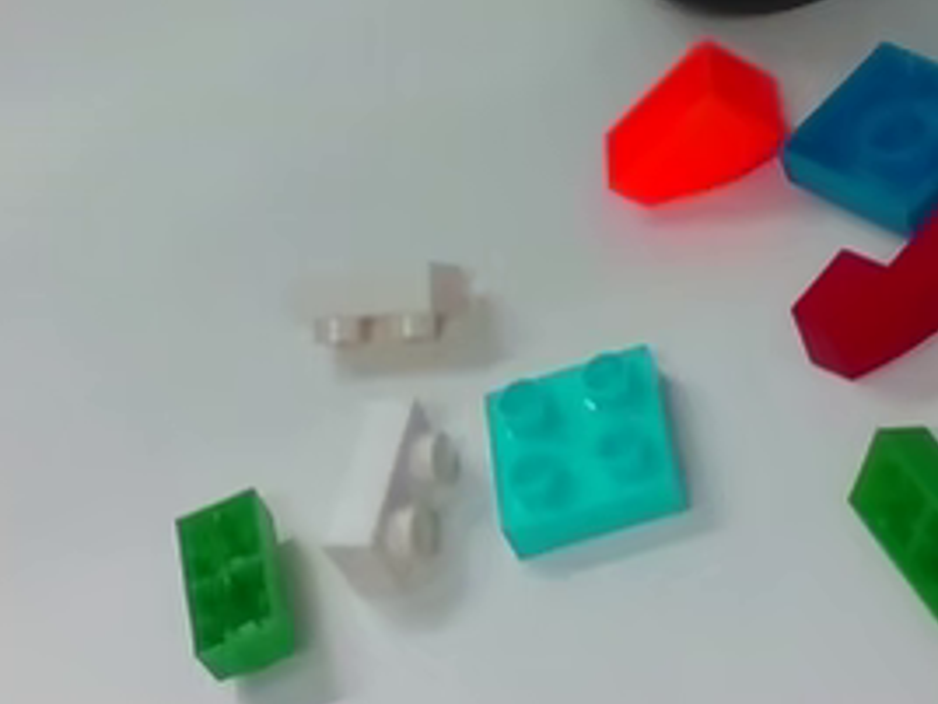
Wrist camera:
If the red curved block near (862, 313) is tapped gently on its right side as the camera sees it, so it shifts a bit, are the blue block near (582, 436) and the red curved block near (862, 313) further apart or closer together afterwards? closer together
In normalised coordinates running from -1 at the right edge to +1 at the left edge, is the red curved block near (862, 313)'s horizontal coordinate positive or negative? negative
